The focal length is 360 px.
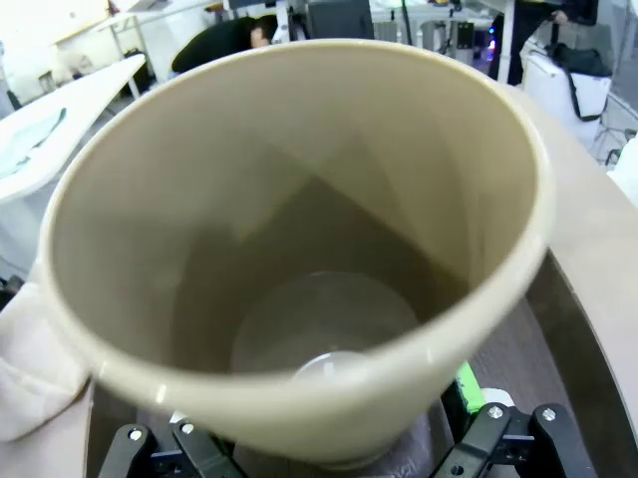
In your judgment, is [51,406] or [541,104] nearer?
[51,406]

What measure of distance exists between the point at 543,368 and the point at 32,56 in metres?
4.579

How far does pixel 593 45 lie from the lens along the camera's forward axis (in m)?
2.186

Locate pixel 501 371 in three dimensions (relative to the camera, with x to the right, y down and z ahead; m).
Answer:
(0.103, 0.072, 0.178)

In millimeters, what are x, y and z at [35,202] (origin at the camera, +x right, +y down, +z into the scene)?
(-1941, -290, 1930)

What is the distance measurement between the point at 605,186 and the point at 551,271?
0.176m

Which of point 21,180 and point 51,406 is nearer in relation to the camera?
point 51,406

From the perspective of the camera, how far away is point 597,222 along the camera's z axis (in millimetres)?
246

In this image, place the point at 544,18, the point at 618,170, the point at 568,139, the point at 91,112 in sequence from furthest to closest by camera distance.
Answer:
the point at 544,18, the point at 91,112, the point at 618,170, the point at 568,139

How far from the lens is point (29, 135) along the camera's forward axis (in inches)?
24.18

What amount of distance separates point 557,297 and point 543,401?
6.4 centimetres

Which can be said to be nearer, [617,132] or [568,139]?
[568,139]

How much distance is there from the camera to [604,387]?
14.0cm

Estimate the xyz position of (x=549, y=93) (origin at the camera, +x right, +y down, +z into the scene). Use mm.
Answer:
(1124, -740, 1402)

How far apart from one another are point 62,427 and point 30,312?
5.12 inches

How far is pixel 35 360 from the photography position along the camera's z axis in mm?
219

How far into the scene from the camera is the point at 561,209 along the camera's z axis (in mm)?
262

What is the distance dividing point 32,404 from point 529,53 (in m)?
2.117

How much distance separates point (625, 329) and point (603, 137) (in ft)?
7.103

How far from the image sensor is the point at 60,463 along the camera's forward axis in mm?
163

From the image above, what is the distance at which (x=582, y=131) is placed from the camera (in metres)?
1.523

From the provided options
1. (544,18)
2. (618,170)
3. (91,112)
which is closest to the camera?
(618,170)

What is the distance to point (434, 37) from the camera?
1.848m
